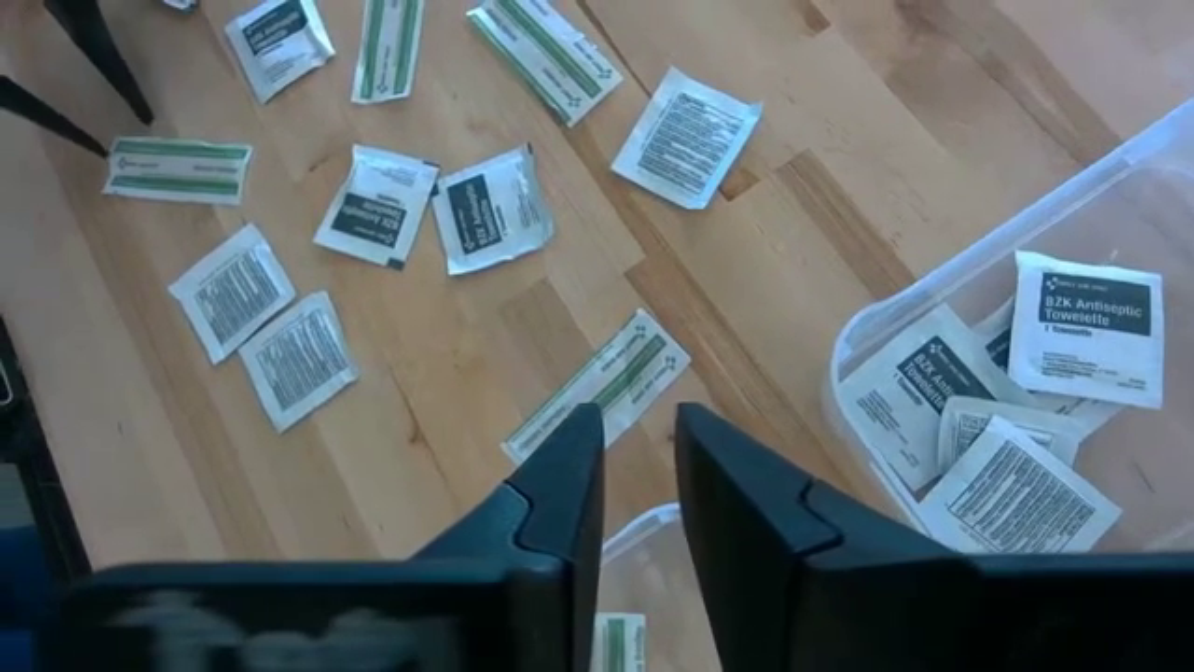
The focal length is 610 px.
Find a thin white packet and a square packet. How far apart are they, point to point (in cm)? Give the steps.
Thin white packet: at (234, 290), depth ≈ 31.3 cm
Square packet: at (495, 221), depth ≈ 29.2 cm
Offset in the image plane ≈ 14.3 cm
Depth offset = 31.3 − 29.2 = 2.1 cm
Distance = √(offset in the image plane² + depth offset²) = √(14.3² + 2.1²) = 14.5 cm
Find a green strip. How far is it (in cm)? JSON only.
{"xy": [536, 34], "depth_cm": 30.5}
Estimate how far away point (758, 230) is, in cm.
26.9
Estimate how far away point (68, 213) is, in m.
0.344
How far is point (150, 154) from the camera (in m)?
0.340
